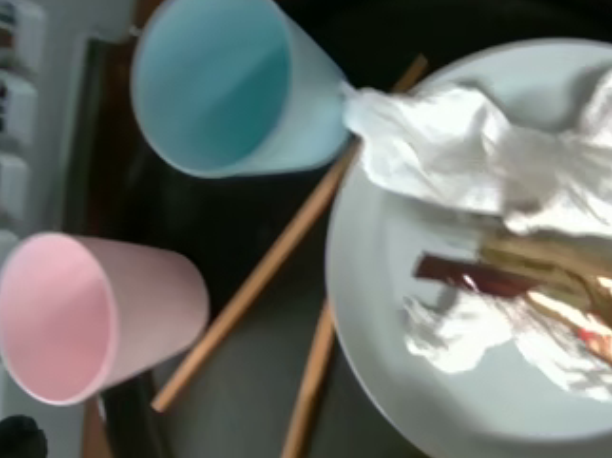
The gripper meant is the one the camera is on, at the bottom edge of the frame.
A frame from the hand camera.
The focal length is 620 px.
- distance, fingertips to the plate at [535, 441]: 204 millimetres.
